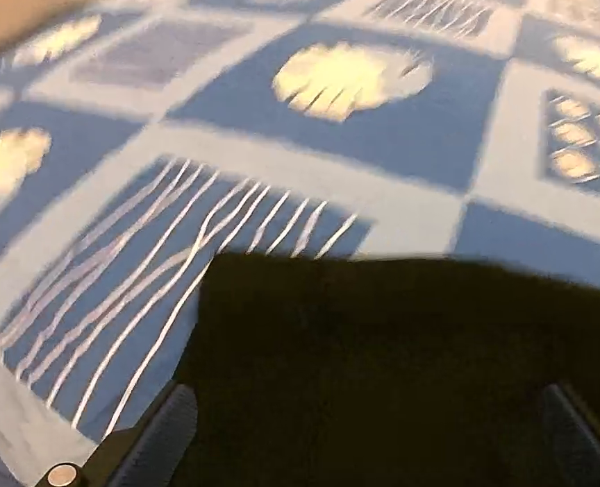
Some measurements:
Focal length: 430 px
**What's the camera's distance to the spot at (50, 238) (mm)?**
Roughly 214 millimeters.

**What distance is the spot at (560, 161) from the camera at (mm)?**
Its depth is about 245 millimeters.

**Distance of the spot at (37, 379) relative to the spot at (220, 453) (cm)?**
~8.8 centimeters

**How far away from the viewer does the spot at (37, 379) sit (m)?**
Looks like 0.155 meters.

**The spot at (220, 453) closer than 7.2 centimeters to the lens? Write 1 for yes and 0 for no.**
0

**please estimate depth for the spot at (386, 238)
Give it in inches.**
Roughly 8.0 inches.

